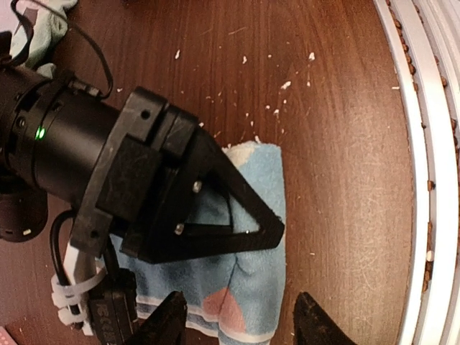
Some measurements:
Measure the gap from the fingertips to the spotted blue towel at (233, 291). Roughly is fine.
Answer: around 51 mm
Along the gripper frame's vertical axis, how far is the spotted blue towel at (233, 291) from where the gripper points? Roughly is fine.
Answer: down 36 mm
